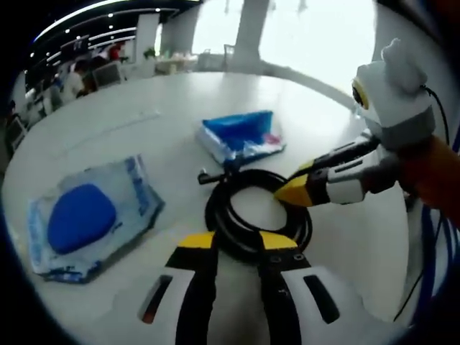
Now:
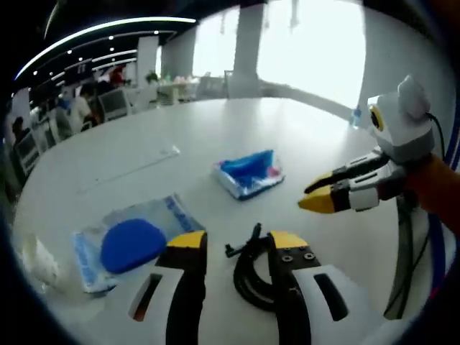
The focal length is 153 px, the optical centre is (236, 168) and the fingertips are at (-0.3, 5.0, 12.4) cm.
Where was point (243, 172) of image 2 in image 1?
[233, 131]
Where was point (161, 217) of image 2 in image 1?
[116, 183]
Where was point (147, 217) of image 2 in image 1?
[100, 182]
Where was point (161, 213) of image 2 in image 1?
[118, 177]
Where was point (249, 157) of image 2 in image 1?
[241, 116]
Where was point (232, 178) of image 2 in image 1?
[217, 137]
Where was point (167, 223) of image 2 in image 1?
[120, 190]
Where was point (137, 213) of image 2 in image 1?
[91, 178]
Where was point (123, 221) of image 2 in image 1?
[75, 187]
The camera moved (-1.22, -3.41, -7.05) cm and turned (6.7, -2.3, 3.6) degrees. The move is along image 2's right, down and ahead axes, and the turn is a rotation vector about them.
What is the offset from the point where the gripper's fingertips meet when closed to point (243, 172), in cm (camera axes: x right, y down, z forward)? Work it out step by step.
In image 1: (233, 131)
Lens distortion: small
Without the rotation = (233, 131) rotated by (-6.7, 2.3, -3.6) degrees = (237, 150)
Parallax in y = 150 - 172 = -22 px
Pixels from centre = 150 - 168 = -18 px
Depth = (focal length * move down - pixels from centre * move ahead) / parallax = (153 * (-3.41) - (-18) * (-7.05)) / (-22) = (-521.73 - 126.9) / (-22) = -648.63 / (-22) = 29.5 cm
Right of the camera = (x - centre x) * depth / focal length = (243 - 236) * 29.5 / 153 = 1.3 cm
Down from the camera = (y - centre y) * depth / focal length = (172 - 168) * 29.5 / 153 = 0.8 cm
From the fingertips = (right, down, depth) - fingertips = (1.3, 0.8, 29.5) - (-0.3, 5.0, 12.4) = (1.6, -4.2, 17.1) cm
Would the fingertips close on that exact spot? no
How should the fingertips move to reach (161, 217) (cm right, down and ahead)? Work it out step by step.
In image 1: (116, 183)
Lens distortion: too large to triangulate
Estimated depth ~ 20.7 cm
Right of the camera ~ -11.6 cm
Down from the camera ~ 7.5 cm
From the fingertips = (right, down, depth) - fingertips = (-11.6, 7.5, 20.7) - (-0.3, 5.0, 12.4) = (-11.3, 2.5, 8.3) cm
Would the fingertips close on that exact spot? no
